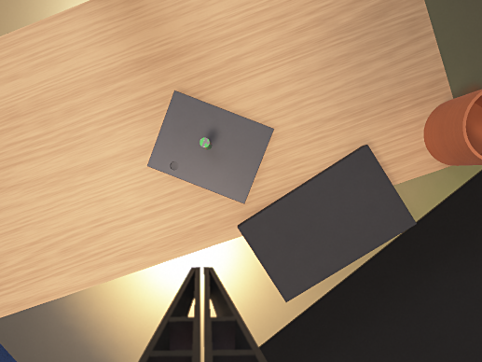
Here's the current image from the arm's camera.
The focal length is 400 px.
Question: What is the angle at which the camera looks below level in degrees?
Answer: 89

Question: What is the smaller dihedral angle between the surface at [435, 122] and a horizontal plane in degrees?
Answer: 90

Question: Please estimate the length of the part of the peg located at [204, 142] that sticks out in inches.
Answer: 2

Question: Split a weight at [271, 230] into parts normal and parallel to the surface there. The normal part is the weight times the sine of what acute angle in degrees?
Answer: 90

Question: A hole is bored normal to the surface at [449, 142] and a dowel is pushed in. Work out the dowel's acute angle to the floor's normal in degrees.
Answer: 90

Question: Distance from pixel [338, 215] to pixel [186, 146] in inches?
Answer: 8

